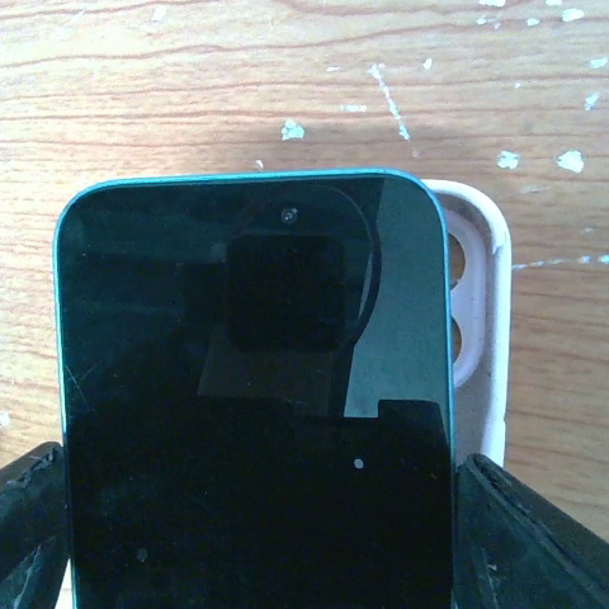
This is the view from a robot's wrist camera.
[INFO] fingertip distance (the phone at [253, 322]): 3.0 cm
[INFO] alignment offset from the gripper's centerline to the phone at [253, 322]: 0.2 cm to the left, then 2.9 cm up
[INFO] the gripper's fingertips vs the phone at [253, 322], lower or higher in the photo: lower
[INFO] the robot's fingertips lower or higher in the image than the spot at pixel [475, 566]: higher
